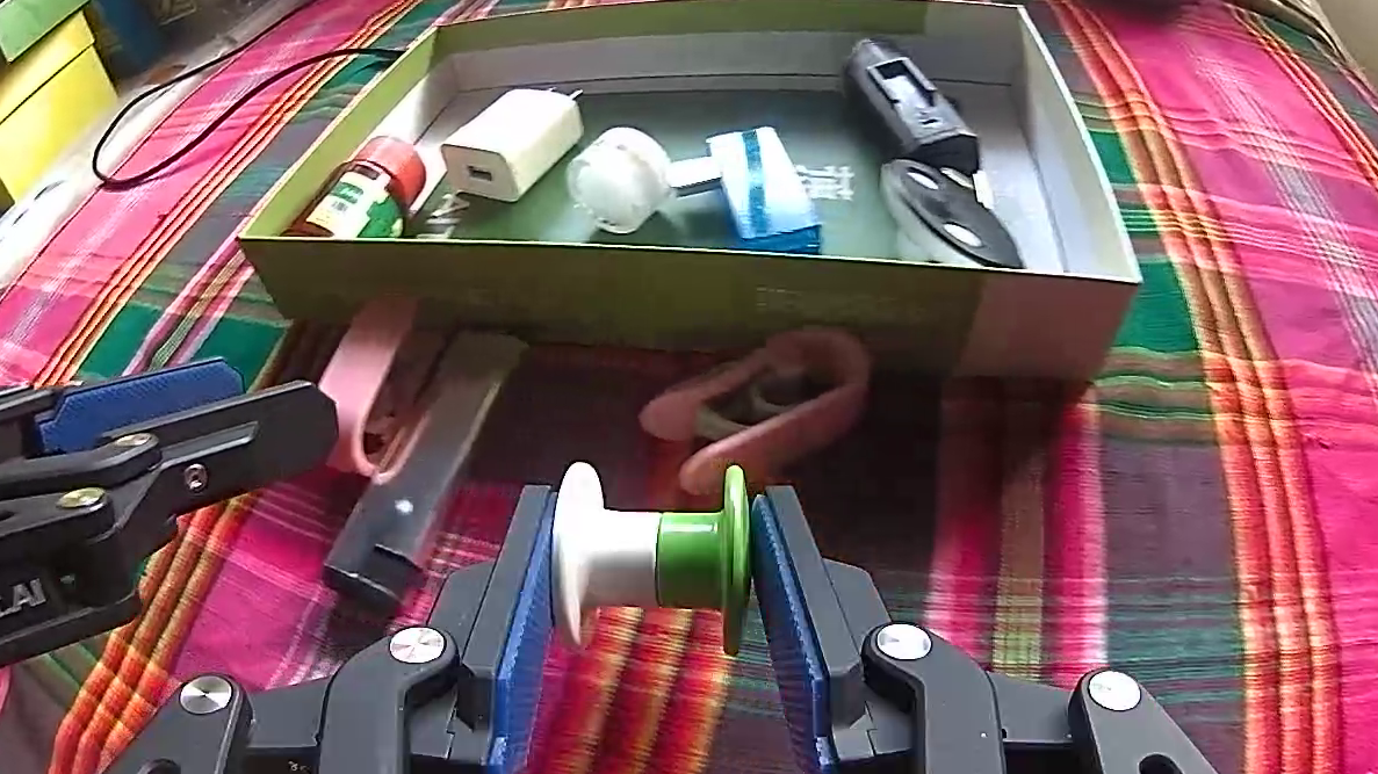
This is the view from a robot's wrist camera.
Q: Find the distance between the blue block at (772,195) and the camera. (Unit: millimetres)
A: About 190 millimetres from the camera.
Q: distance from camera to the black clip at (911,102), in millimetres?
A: Close to 207 millimetres.
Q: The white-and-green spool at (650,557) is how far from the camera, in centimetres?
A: Around 11.2 centimetres.
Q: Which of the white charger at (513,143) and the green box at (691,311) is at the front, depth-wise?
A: The green box is in front.
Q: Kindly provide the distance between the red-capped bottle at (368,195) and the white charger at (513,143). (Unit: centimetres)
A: Close to 5.0 centimetres.
